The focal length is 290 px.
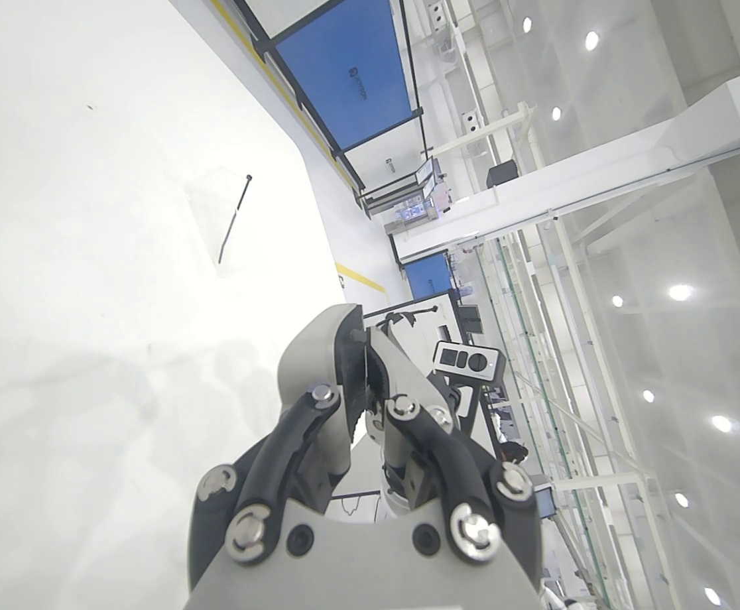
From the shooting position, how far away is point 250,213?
14.52 inches

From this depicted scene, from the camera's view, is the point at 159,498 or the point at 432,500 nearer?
the point at 432,500

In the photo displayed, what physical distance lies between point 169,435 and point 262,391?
10.5 cm

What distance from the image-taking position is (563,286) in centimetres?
415.6

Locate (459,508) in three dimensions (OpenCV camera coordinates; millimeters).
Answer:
(18, 42, 59)

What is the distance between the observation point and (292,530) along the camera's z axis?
0.06m

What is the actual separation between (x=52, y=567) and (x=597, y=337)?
500.9 centimetres

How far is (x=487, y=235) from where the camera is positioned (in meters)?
3.39

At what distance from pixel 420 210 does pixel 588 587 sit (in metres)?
5.44

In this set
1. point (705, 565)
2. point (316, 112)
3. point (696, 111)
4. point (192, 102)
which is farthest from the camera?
point (705, 565)

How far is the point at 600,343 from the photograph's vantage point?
4008mm

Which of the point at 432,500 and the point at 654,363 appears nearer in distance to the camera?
the point at 432,500

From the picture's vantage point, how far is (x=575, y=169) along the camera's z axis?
293.3 centimetres

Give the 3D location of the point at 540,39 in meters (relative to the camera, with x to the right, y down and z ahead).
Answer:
(2.108, -3.309, 3.894)

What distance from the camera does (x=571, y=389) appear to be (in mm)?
4316

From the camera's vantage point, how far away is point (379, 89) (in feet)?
6.86

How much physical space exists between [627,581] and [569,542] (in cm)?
68.7
